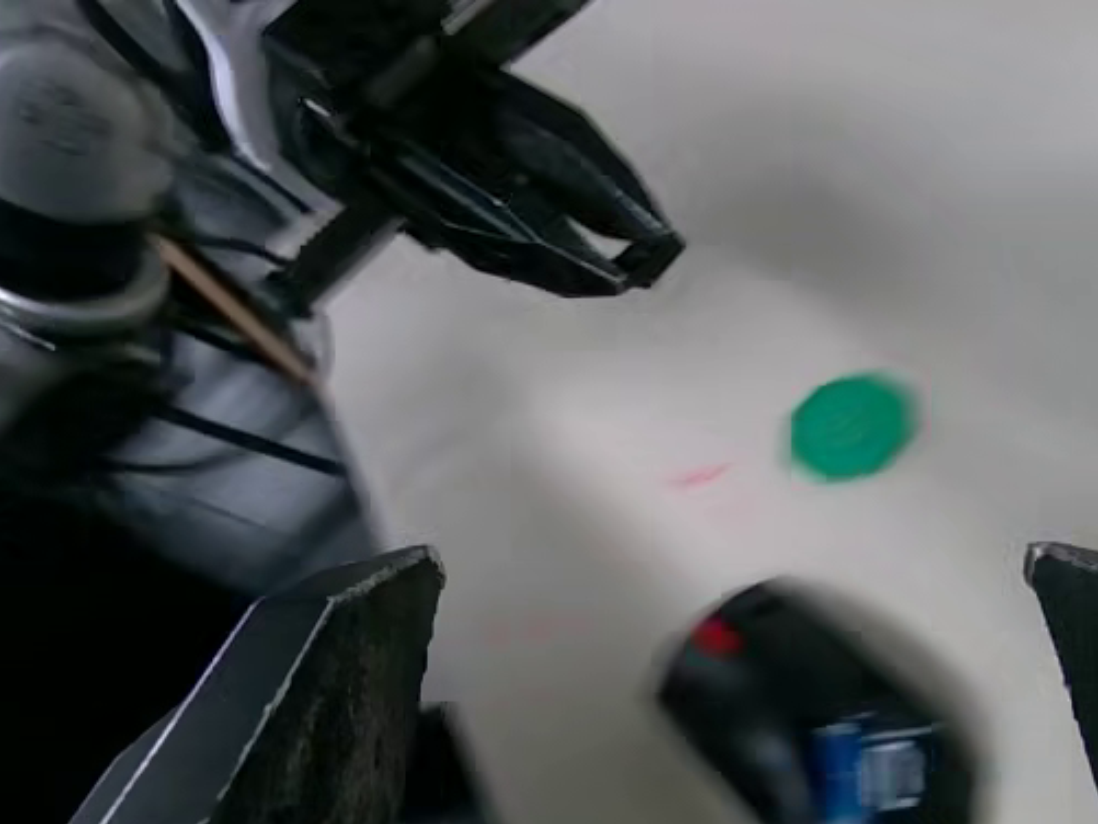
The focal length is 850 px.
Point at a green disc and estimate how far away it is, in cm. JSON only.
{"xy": [858, 421], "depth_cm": 31.1}
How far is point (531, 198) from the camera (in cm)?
18.2
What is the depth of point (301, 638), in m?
0.068
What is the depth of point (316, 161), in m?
0.208
